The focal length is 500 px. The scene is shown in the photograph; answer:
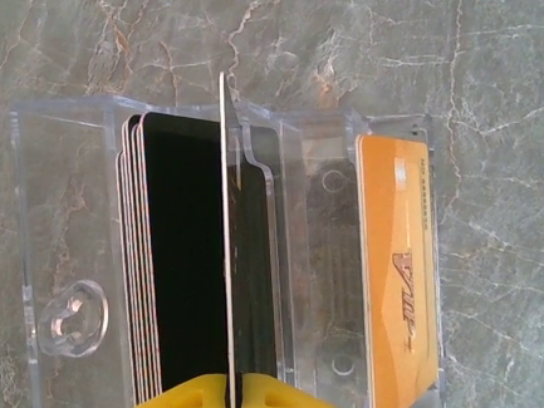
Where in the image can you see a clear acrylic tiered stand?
(70, 242)

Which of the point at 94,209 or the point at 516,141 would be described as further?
the point at 94,209

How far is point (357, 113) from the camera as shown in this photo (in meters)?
0.19

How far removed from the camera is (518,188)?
0.597 feet

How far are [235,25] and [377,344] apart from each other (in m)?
0.13

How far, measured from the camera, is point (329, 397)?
189 millimetres

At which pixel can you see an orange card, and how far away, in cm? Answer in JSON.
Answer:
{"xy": [397, 280], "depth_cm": 15.5}

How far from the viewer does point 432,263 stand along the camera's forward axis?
0.18 m

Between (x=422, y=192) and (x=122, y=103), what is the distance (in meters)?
0.12

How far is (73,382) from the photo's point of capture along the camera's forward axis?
205 millimetres

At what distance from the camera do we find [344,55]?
188 mm

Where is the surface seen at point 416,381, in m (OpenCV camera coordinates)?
(0.047, 0.058, 0.164)

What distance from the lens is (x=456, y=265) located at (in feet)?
0.61

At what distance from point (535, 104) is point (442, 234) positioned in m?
0.05

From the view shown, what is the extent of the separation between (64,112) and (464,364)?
0.19 metres

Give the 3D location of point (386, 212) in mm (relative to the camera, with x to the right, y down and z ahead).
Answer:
(34, 3, 151)

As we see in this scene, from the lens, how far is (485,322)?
0.604 ft
